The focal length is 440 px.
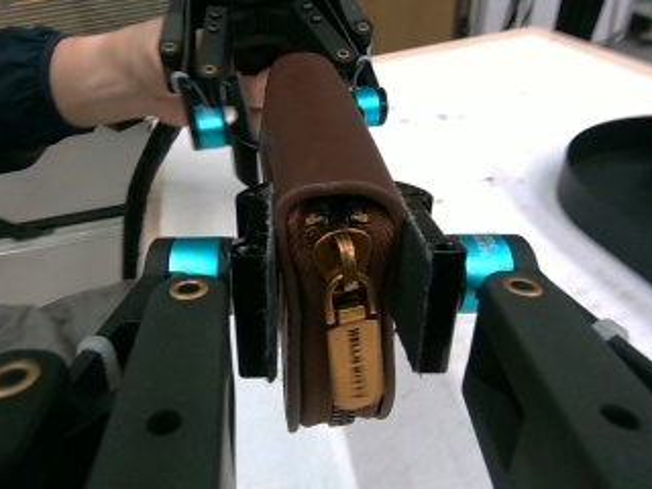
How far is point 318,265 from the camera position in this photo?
3.51 inches

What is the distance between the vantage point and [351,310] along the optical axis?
9.0cm

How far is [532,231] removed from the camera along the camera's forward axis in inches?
11.91

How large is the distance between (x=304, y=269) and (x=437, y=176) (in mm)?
295

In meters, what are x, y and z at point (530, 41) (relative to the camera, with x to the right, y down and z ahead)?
(0.271, -0.270, 0.605)

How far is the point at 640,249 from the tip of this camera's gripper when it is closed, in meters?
0.227

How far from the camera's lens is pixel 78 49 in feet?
0.955

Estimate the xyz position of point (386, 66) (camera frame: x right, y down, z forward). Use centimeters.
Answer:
(7.6, -22.9, 57.5)

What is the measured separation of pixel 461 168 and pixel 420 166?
3.2 centimetres

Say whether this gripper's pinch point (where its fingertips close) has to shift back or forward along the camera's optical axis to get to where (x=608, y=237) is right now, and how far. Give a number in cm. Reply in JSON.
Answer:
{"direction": "forward", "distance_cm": 16.4}

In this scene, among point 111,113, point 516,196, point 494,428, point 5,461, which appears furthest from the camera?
point 516,196

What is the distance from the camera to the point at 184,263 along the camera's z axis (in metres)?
0.085

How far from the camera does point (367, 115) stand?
0.188 meters

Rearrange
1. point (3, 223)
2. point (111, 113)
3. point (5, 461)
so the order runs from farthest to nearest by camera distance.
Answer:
1. point (3, 223)
2. point (111, 113)
3. point (5, 461)

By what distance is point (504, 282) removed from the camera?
7.7cm

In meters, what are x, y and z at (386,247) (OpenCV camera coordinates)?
(0.012, 0.001, 0.093)

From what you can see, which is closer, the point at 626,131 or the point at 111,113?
the point at 111,113

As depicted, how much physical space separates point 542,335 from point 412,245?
0.030 m

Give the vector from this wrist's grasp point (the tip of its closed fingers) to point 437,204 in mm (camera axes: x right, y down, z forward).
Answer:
(81, -36, 221)

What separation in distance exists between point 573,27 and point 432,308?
1.509 metres

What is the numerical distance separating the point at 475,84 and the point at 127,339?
1.682 ft

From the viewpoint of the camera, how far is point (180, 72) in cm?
17.6

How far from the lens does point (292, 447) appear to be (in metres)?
0.199

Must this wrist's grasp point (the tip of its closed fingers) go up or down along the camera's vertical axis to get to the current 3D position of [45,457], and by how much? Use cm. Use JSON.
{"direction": "down", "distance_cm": 1.9}

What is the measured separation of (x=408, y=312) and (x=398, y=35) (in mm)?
1967

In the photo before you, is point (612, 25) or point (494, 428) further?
point (612, 25)
